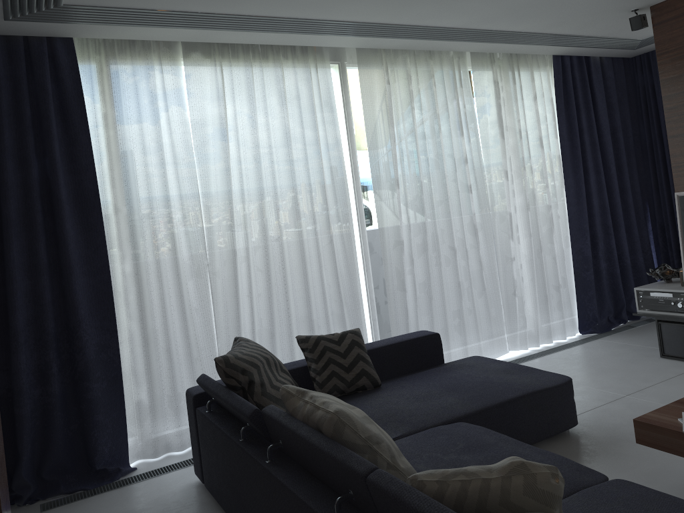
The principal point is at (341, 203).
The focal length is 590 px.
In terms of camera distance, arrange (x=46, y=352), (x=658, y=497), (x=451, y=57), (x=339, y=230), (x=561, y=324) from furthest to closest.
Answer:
(x=561, y=324) > (x=451, y=57) > (x=339, y=230) > (x=46, y=352) > (x=658, y=497)

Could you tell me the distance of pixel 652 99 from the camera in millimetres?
5730

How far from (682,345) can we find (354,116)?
115 inches

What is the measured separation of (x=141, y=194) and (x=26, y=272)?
0.78 metres

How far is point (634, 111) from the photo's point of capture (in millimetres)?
5921

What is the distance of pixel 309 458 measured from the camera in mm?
2003

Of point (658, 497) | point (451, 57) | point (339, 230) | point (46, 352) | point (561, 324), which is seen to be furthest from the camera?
point (561, 324)

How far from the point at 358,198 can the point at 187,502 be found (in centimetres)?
234

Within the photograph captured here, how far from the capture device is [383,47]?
175 inches

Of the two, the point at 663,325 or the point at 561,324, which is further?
the point at 561,324

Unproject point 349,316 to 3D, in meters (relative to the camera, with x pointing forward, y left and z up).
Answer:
(4.30, -0.06, -0.82)

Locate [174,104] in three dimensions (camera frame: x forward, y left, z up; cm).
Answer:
(381, 108, 64)

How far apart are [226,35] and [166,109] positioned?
0.60 meters

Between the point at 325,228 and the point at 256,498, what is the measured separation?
2.18 meters

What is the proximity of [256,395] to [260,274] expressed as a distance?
1.32 meters

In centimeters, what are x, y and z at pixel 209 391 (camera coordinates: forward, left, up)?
(284, 64, -90)

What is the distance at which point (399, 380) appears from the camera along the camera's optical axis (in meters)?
3.50

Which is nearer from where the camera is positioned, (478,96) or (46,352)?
(46,352)

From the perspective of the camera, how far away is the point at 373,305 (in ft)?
14.6

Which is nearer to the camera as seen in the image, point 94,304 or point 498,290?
point 94,304

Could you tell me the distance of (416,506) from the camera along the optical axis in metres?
1.43

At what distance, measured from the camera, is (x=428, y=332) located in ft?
12.7

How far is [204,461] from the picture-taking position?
2.98 m
